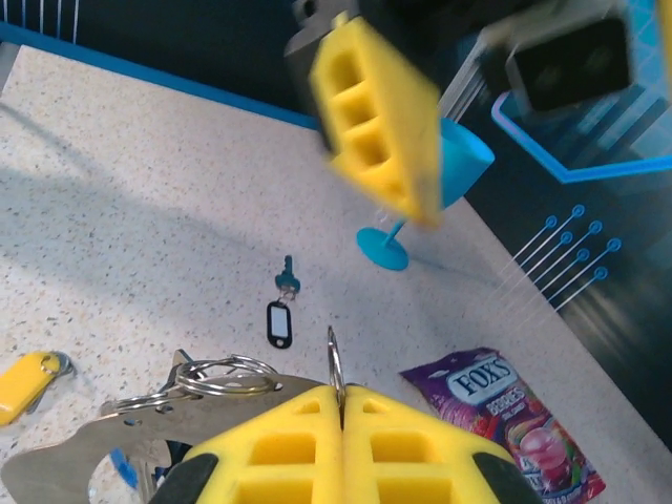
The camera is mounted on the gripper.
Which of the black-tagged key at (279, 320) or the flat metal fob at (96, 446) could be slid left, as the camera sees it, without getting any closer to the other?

The flat metal fob.

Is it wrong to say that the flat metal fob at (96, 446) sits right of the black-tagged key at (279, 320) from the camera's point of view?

Yes.

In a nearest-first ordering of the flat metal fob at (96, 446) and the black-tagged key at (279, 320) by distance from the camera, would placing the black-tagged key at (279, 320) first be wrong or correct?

Wrong.

